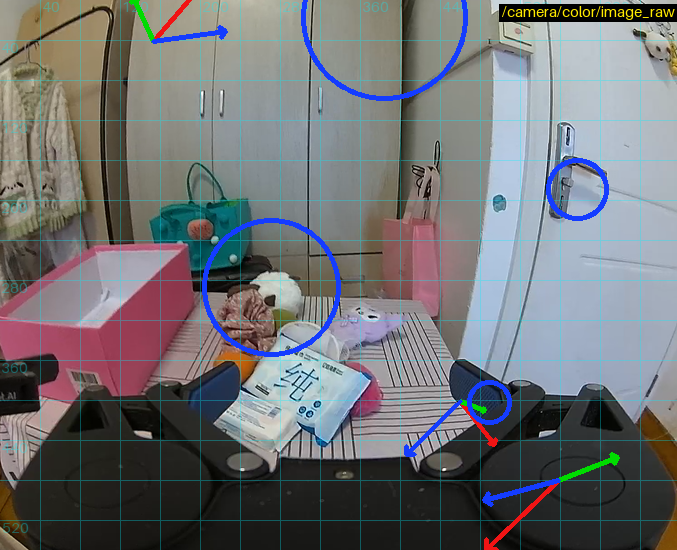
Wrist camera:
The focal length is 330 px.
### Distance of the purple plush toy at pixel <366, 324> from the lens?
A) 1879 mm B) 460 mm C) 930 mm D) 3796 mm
B)

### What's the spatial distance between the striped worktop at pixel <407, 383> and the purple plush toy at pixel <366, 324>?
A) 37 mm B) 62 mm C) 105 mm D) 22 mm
C)

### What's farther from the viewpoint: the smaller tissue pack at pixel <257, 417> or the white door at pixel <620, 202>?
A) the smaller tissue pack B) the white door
B)

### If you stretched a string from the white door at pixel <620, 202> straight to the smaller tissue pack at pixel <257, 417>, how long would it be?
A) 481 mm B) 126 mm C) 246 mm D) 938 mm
D)

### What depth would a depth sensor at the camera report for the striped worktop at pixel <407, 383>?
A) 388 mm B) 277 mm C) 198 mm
A)

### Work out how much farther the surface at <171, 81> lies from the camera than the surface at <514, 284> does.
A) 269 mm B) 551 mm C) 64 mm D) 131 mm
A)

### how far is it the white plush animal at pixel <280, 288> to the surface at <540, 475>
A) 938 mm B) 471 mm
B)

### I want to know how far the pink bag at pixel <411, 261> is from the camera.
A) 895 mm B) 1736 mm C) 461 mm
A)

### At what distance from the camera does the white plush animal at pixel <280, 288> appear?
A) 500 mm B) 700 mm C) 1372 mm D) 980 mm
A)

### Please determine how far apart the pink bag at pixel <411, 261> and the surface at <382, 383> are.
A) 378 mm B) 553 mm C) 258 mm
B)

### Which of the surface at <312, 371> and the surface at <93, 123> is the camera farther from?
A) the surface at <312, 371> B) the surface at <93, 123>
B)

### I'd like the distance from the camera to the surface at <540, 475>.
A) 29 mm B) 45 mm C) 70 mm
B)

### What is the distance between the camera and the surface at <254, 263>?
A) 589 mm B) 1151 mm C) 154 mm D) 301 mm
B)

